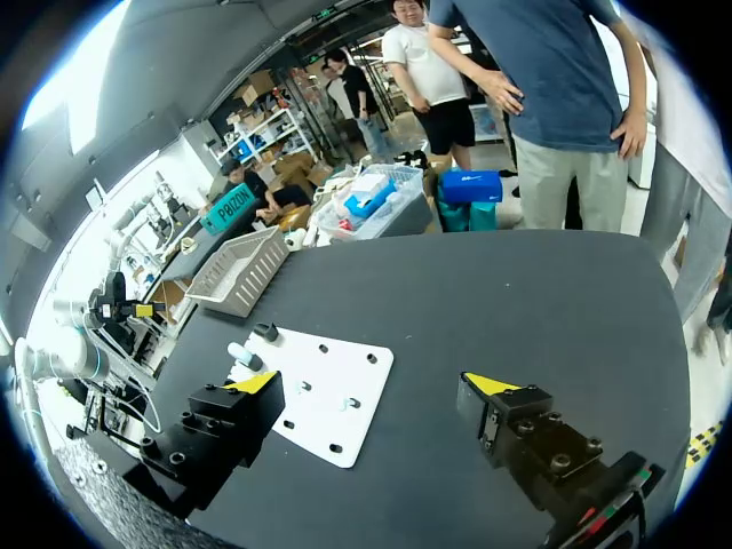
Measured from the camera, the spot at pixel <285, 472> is 232 mm away.
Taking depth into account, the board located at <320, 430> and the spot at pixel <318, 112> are 3889 mm apart.
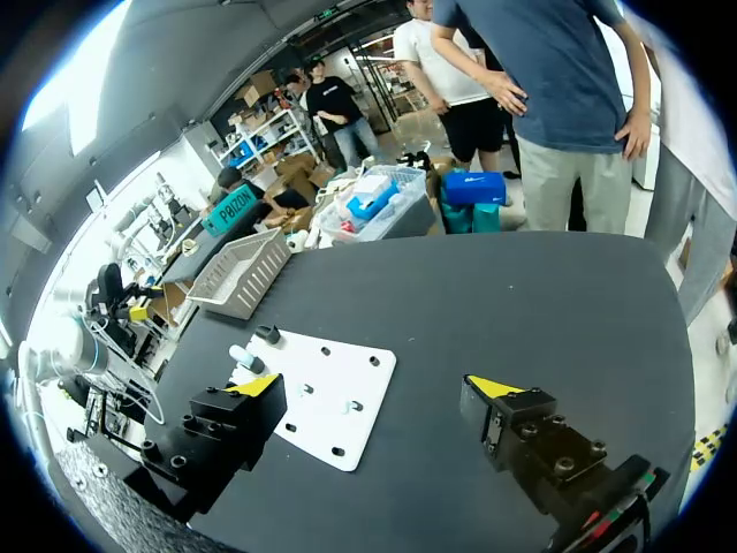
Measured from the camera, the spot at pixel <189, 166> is 3370 mm away.
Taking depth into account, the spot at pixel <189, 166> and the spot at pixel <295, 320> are 5262 mm apart.
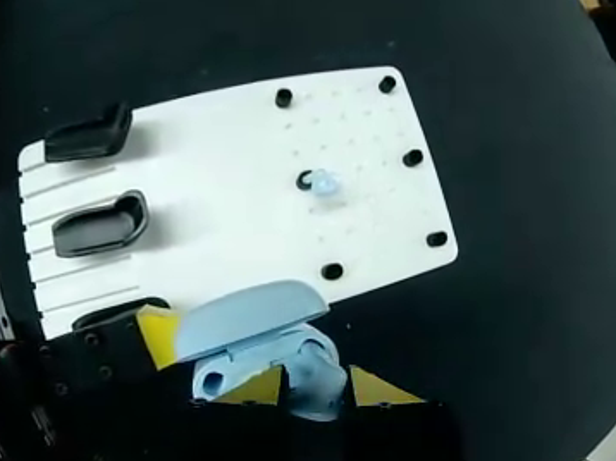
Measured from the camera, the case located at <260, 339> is 97 mm away.
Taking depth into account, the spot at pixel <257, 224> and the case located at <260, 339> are 137 mm apart.
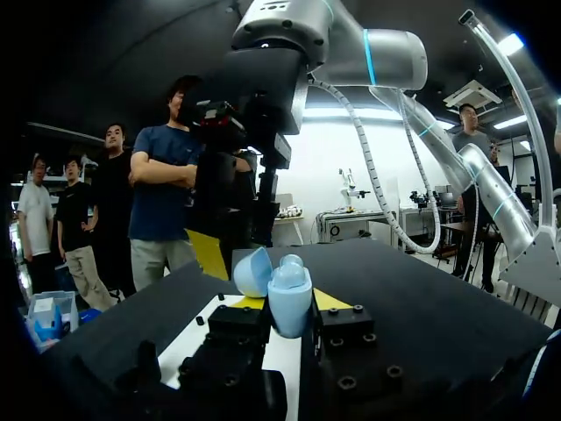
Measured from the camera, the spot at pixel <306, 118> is 2999 mm away.
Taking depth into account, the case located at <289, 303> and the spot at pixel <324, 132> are 3372 mm apart.
